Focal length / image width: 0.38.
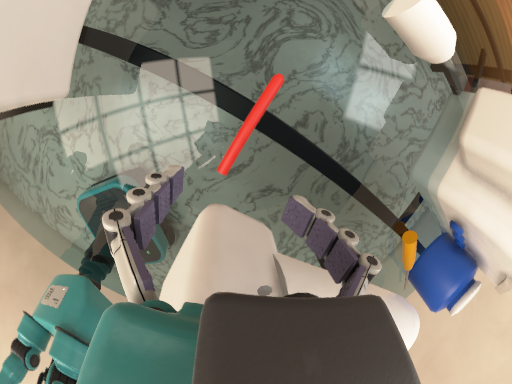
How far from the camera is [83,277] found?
460 millimetres

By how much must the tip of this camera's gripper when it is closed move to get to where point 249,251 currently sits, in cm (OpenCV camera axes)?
(0.0, 6.8, 7.5)

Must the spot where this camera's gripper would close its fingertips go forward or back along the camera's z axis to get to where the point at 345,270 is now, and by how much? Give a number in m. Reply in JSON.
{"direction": "back", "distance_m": 0.054}

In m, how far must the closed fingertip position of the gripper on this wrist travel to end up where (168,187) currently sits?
0.060

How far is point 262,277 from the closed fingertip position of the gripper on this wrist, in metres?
0.102

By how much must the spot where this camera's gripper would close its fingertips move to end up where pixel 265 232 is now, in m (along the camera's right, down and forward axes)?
(0.021, 0.058, 0.136)

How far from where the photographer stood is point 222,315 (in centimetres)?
2.0

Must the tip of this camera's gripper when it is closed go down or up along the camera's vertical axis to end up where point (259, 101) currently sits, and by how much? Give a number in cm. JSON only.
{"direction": "up", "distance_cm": 11.7}

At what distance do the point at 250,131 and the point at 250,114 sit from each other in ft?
0.073

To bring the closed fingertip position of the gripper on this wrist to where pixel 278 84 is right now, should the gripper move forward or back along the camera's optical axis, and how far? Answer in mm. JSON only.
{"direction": "forward", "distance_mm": 68}

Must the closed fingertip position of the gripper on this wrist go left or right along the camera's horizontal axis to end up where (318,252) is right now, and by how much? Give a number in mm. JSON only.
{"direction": "right", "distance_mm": 48}

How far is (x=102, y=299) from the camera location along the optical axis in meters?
0.486

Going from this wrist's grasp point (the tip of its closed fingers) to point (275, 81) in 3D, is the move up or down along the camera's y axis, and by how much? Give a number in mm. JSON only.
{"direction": "up", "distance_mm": 141}

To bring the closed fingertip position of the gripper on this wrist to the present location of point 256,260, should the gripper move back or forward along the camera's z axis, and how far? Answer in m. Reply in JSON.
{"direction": "forward", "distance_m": 0.067}

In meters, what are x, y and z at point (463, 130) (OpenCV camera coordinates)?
(0.448, -0.133, 0.229)

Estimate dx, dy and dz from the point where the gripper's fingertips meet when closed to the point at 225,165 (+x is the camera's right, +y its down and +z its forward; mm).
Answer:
(-34, -39, 110)

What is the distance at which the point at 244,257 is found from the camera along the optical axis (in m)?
0.209

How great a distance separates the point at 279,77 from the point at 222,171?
0.480 ft

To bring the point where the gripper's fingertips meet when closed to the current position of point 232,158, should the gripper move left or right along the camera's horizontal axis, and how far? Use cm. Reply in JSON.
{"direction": "left", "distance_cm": 2.4}
